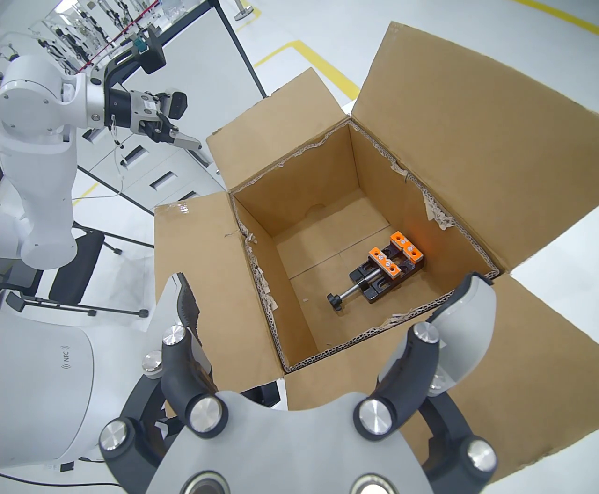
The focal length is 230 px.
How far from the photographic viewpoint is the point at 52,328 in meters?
0.347

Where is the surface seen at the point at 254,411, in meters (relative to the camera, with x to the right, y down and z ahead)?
(-0.011, 0.043, 0.061)

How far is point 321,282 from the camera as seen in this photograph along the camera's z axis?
42.7cm

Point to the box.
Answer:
[290, 196]

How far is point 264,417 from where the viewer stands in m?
0.060

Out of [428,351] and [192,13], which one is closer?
[428,351]

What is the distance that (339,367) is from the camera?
214 millimetres

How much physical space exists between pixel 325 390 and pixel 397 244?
0.790 feet

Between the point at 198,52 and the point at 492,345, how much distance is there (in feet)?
3.100

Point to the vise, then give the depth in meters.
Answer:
(387, 270), 0.345 meters

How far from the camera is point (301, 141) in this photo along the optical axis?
1.209 feet

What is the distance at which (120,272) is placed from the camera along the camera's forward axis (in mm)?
1653

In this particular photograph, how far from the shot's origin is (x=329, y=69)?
1.720 metres

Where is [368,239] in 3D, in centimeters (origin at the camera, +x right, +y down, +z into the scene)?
(13.6, -2.0, 42.8)

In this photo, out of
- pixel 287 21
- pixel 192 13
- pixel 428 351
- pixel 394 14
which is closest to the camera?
pixel 428 351

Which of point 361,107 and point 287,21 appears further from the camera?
point 287,21

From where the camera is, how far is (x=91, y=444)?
13.02 inches

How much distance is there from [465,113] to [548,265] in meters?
0.275

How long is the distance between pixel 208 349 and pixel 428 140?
328 mm
